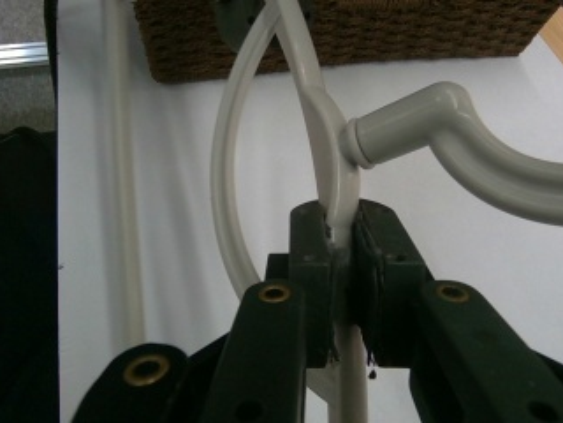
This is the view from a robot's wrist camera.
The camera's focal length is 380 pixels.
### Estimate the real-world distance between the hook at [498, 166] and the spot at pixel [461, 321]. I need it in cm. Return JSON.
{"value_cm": 3.4}

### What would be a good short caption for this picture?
Gripper grasping a plastic hanger

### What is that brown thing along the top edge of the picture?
A woven basket

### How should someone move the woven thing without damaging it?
Lift it gently with both hands

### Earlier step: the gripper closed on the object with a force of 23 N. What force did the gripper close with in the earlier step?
23 N

